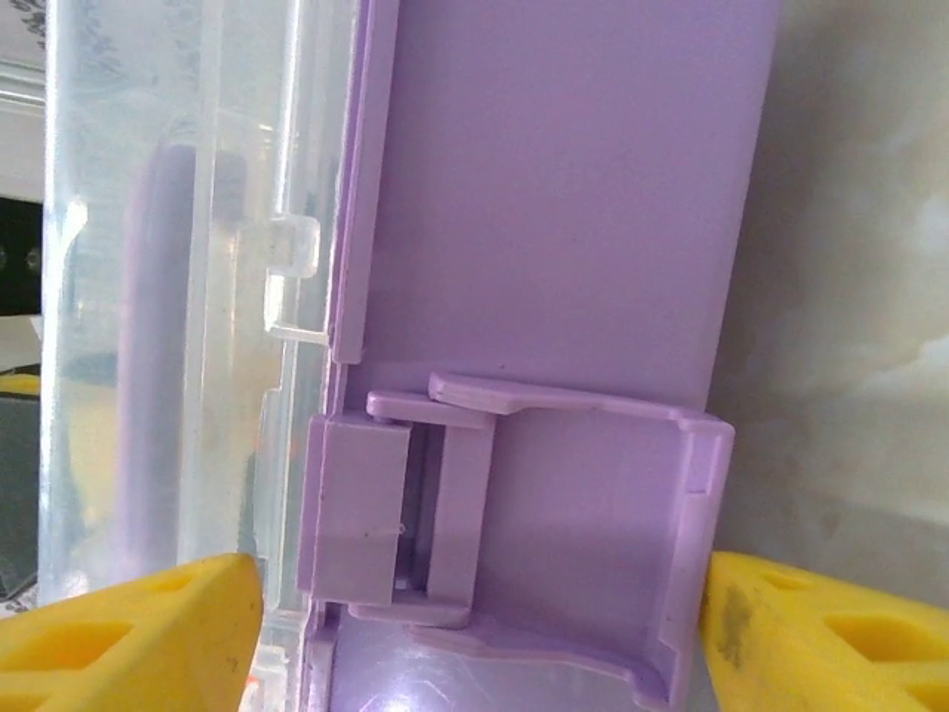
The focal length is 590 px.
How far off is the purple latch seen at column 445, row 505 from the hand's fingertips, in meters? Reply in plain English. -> Straight-line range from the fingertips to the purple latch seen at column 445, row 505: 0.018 meters.
